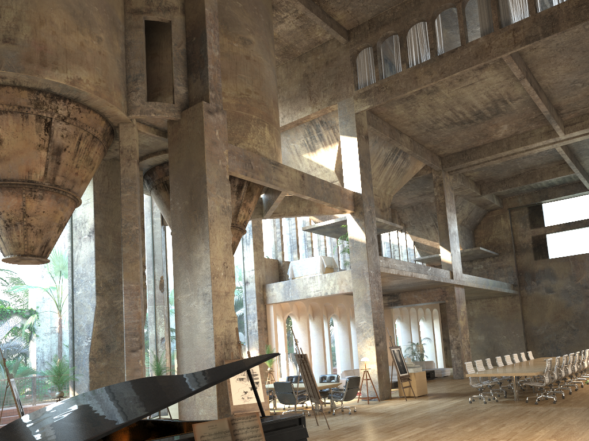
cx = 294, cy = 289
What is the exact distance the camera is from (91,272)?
1142 centimetres

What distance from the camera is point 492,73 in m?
15.0

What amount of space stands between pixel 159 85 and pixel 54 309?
120ft

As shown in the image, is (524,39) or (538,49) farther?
(538,49)

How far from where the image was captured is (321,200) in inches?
554

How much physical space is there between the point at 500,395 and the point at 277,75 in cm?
1280

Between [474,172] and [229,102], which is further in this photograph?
[474,172]

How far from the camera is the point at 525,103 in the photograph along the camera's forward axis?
17022mm

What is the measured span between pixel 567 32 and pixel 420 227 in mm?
14957

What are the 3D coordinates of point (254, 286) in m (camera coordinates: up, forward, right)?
(0.07, 17.91, -1.42)

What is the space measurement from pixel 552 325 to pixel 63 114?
85.3ft

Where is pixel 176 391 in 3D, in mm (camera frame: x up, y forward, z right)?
(-491, 2416, -562)

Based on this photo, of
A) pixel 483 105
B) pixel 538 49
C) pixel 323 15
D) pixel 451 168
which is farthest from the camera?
pixel 451 168

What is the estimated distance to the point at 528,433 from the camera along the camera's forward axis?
27.5 ft

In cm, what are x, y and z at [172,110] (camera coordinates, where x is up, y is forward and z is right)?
(352, 998, -240)

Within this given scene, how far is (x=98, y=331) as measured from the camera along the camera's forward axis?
37.3 ft

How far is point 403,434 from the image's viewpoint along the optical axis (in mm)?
8993

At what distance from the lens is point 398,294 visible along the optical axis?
73.6 feet

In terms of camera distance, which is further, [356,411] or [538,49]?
[538,49]

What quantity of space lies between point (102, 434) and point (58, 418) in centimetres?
62

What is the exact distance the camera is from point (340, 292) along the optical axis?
16.1 meters

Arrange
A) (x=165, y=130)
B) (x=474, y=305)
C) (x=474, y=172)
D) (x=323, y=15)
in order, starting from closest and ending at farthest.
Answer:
(x=165, y=130) < (x=323, y=15) < (x=474, y=172) < (x=474, y=305)

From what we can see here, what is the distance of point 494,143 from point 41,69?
17134mm
